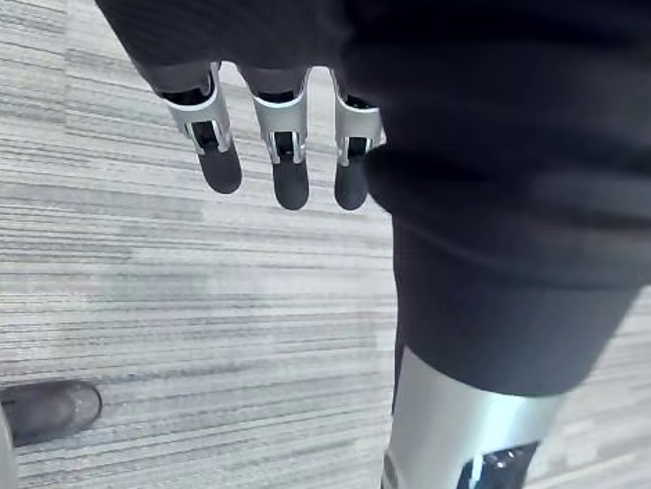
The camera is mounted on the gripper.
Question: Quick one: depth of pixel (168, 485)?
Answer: About 528 millimetres

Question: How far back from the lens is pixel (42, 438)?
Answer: About 487 millimetres

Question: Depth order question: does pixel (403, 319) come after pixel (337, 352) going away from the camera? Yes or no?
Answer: No

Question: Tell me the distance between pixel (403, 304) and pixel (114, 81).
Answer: About 628 millimetres

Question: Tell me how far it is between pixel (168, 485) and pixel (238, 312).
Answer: About 224 millimetres

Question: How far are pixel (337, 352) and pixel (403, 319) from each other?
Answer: About 584 millimetres

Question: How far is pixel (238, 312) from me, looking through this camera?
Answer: About 590 millimetres

